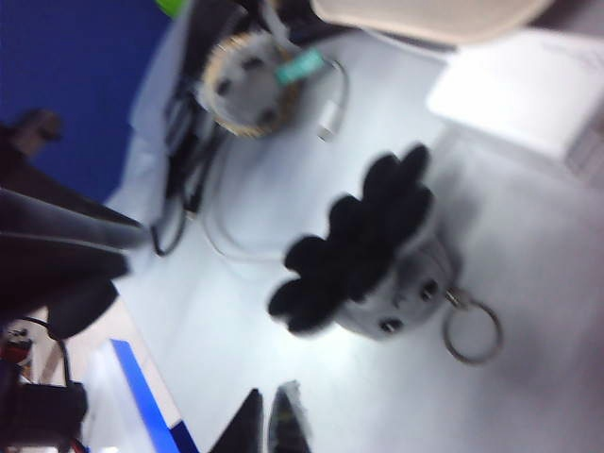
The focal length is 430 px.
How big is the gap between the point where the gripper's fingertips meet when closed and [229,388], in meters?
0.215

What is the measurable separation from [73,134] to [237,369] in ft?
1.183

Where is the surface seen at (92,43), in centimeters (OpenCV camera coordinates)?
(-23.9, -20.1, 47.8)

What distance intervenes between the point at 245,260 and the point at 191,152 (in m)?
0.183

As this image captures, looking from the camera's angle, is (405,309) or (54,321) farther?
(54,321)

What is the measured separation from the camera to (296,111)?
32.9 cm

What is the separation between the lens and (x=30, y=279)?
0.512ft

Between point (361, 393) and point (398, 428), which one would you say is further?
point (361, 393)

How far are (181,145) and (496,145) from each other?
1.168 feet

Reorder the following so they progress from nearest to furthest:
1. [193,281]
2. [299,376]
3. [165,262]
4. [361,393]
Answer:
[361,393] < [299,376] < [193,281] < [165,262]

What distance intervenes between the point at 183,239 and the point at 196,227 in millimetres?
24

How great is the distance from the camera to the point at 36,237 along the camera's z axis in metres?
0.148

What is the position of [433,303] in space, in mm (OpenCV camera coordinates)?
(53, 33, 180)

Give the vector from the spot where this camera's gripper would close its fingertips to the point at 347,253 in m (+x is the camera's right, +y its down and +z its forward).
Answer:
(0.026, -0.025, 0.085)

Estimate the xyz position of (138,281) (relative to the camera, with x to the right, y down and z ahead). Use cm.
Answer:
(-18.3, 6.1, 46.6)

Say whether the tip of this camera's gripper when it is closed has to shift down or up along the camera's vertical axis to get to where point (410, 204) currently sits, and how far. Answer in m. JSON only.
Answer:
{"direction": "up", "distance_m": 0.045}

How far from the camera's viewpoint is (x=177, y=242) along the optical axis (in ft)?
1.376

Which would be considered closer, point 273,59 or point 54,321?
point 273,59

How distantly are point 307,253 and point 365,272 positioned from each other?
0.186 ft

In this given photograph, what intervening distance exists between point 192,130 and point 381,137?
273 mm

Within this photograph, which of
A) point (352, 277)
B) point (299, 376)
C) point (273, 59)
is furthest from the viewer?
point (273, 59)

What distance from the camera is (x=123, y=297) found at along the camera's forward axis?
482 millimetres

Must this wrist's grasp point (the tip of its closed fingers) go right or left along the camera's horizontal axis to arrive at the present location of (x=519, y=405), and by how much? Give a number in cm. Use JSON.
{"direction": "right", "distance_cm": 8.7}

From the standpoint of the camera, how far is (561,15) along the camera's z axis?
0.624ft

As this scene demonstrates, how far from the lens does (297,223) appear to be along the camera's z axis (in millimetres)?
289

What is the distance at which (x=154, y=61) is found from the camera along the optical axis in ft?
1.537

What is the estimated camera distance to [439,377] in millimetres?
185
